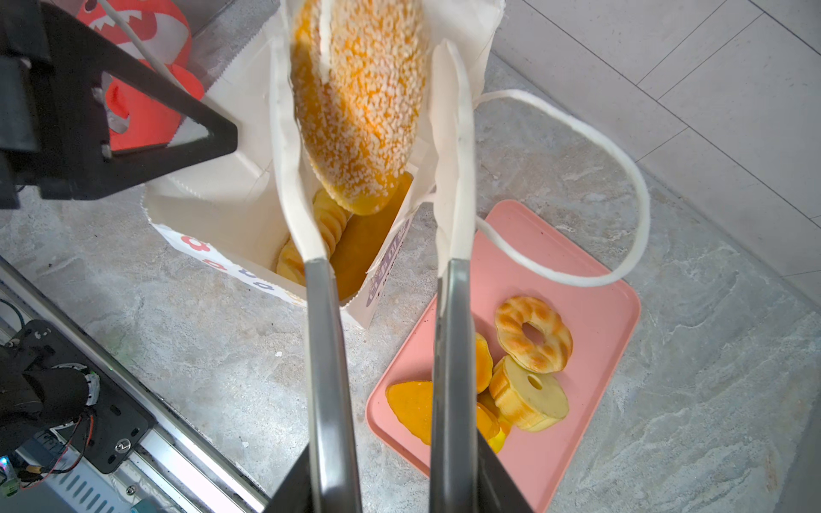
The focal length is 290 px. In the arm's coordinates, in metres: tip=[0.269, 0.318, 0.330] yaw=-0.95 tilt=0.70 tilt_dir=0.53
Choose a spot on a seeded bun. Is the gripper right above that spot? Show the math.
Seeded bun: pixel (359, 116)
Where the gripper would land: (376, 372)
Gap right in the image ≈ -0.013 m
Gap up in the image ≈ 0.120 m
Image right, in the arm's axes = (cos(yaw), sin(yaw)) = (cos(-0.95), sin(-0.95)) = (0.582, -0.813)
Image up, in the arm's axes = (-sin(yaw), cos(yaw)) = (0.813, 0.582)
Move = gap right · image right + gap up · image up = -0.013 · (0.582, -0.813) + 0.120 · (0.813, 0.582) = (0.090, 0.080) m
New position = tip + move = (0.269, 0.318) + (0.090, 0.080) = (0.359, 0.398) m
Distance to move = √(0.090² + 0.080²) = 0.120 m
Lined up (within 0.02 m)? 0.120 ≥ 0.02, so no
